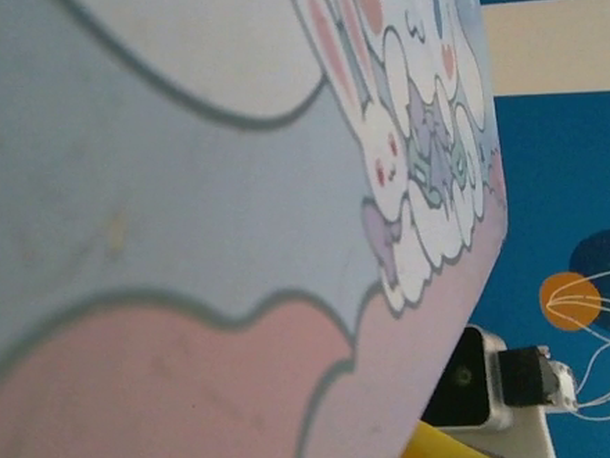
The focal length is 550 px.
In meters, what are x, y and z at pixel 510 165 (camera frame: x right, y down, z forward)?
(0.230, -0.071, 0.623)

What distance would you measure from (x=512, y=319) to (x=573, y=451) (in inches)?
5.66

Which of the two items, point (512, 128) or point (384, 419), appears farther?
point (512, 128)

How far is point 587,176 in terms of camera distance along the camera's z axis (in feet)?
1.993

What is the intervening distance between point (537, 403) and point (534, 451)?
18 millimetres

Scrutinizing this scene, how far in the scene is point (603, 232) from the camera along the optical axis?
0.599 meters

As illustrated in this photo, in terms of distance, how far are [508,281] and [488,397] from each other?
0.413 metres

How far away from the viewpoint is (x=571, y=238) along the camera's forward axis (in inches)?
23.80

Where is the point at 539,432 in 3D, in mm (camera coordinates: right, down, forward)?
(93, 81, 224)

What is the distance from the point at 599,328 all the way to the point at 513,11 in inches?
14.33

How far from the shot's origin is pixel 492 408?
224 millimetres

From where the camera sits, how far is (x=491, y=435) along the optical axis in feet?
0.753

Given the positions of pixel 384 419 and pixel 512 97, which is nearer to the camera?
pixel 384 419

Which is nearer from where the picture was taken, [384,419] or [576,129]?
[384,419]

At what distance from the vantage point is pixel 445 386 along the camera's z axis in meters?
0.238

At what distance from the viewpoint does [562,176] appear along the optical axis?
612 mm

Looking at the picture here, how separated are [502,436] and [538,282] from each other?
416 millimetres

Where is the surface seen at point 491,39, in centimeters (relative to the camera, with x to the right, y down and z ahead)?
(21.6, -22.0, 63.9)

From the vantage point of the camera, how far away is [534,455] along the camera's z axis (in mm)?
219

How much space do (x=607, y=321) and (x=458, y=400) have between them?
0.438m

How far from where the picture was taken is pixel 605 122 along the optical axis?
1.998ft
